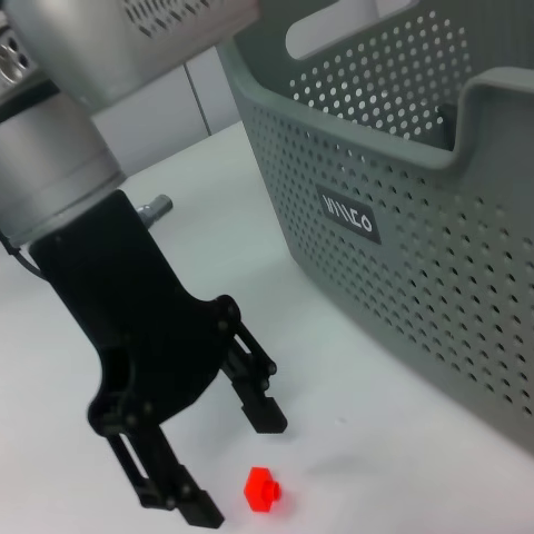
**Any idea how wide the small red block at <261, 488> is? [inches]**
Something like 0.8 in.

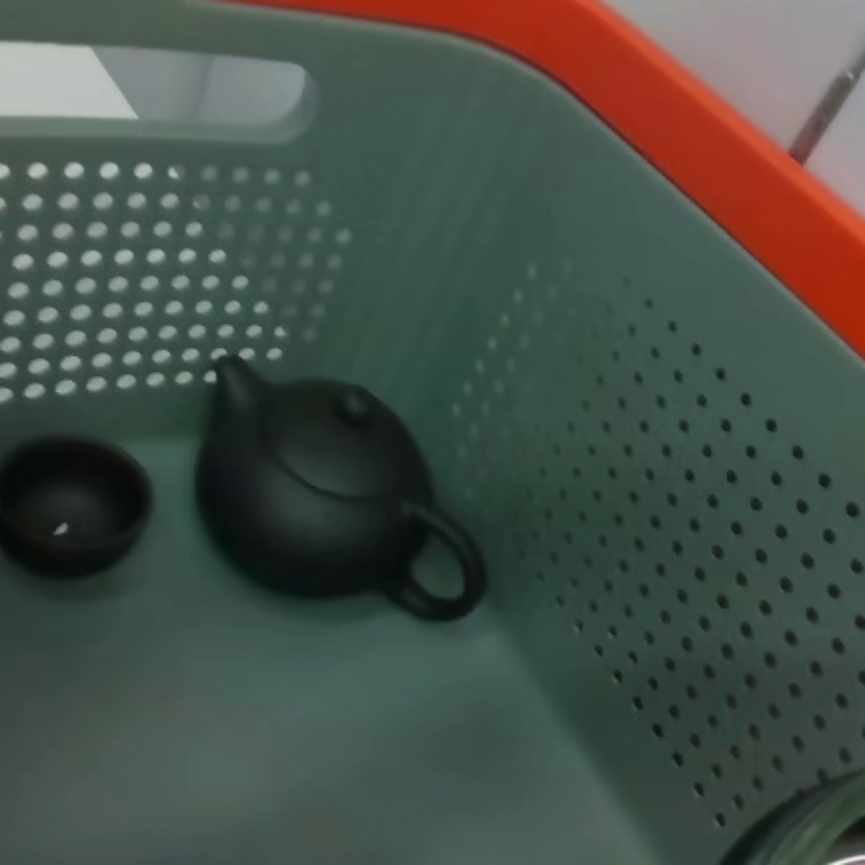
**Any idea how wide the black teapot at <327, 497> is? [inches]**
Something like 3.3 in.

